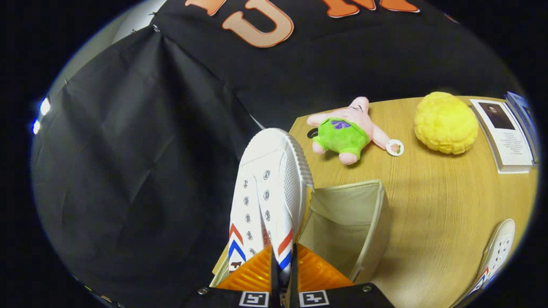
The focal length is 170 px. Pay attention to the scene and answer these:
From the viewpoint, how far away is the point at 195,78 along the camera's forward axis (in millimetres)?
850

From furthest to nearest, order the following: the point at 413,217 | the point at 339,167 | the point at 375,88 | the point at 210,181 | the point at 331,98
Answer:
1. the point at 210,181
2. the point at 331,98
3. the point at 375,88
4. the point at 339,167
5. the point at 413,217

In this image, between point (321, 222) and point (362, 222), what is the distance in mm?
102

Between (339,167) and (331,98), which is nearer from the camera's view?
(339,167)

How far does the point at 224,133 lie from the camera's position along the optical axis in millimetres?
992

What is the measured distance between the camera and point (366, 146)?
0.451m

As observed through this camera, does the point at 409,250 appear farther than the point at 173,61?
No

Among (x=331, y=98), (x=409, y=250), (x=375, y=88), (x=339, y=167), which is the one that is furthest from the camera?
(x=331, y=98)

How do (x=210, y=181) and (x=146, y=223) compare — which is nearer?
(x=146, y=223)

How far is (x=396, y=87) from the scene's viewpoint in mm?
525

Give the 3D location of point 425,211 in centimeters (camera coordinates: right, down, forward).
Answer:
(29.1, 11.7, 22.4)

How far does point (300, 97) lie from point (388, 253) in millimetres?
828

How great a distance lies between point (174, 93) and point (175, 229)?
83.5 cm

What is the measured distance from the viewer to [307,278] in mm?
75

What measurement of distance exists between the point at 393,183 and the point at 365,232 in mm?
141

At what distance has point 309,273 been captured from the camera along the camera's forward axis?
0.081 m

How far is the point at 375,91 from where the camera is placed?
23.68 inches

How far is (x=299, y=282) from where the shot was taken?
7.2 centimetres

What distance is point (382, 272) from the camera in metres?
0.197

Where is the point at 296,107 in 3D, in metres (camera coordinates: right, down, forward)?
(0.117, -0.292, 0.921)

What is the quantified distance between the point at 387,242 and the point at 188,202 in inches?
34.91

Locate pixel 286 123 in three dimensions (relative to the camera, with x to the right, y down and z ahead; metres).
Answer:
(0.071, -0.218, 1.054)

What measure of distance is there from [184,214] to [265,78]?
0.908 meters
